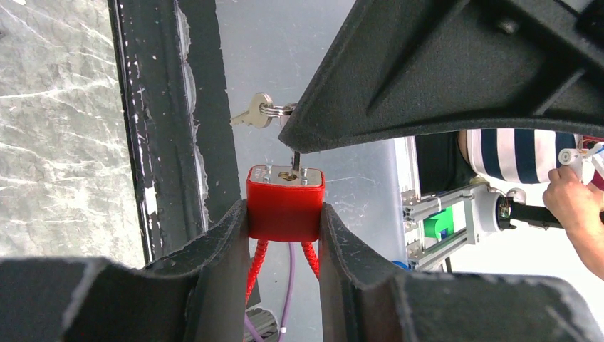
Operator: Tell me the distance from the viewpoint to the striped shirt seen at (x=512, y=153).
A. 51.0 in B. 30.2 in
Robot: B
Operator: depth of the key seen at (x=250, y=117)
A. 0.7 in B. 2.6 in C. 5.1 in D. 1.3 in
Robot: C
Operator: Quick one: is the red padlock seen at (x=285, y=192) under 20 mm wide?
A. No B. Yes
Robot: A
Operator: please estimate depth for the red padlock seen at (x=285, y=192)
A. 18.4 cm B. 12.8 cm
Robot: B
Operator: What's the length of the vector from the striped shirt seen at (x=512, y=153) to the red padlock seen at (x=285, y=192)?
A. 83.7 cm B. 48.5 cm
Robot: A
